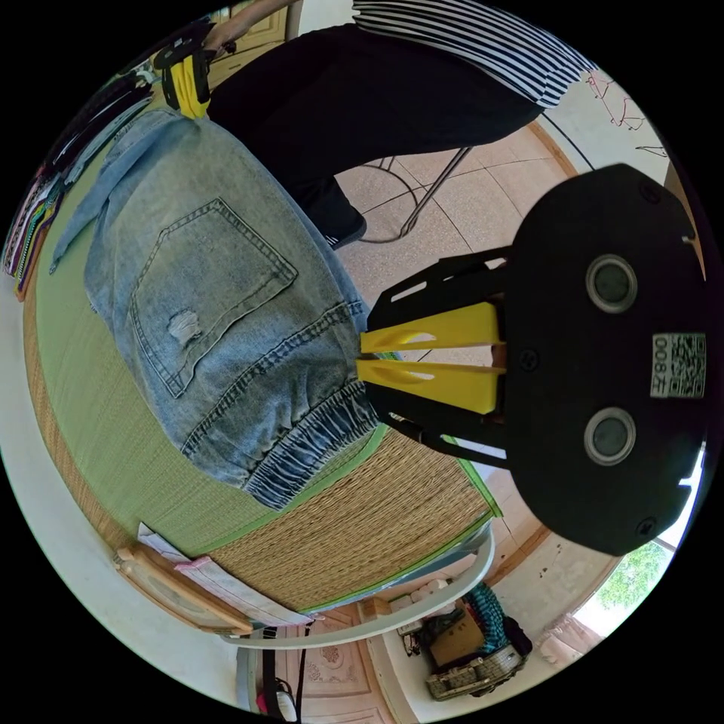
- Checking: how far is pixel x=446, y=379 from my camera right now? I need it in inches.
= 3.0
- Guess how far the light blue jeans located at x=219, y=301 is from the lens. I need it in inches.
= 6.6
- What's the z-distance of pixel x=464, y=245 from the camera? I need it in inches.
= 33.9
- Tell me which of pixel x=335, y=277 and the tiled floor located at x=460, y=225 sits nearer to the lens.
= pixel x=335, y=277
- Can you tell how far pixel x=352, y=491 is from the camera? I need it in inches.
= 9.5
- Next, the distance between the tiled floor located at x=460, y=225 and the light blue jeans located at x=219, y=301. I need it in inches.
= 42.1
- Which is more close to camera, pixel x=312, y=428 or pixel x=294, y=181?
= pixel x=312, y=428
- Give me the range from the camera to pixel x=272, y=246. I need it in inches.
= 6.9
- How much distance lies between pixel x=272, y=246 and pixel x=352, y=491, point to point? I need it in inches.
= 11.5
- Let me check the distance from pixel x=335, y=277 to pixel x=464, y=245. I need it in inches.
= 37.0
